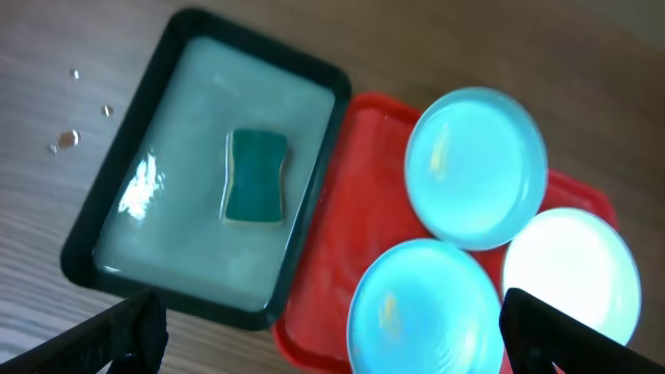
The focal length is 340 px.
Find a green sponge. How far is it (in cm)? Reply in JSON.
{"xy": [257, 145], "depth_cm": 32.8}
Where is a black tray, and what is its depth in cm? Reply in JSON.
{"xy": [192, 24], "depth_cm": 33.4}
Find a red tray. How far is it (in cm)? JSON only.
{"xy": [366, 219], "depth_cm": 37.7}
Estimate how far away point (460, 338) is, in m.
0.379
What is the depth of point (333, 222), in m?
0.367
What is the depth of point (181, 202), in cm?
33.0
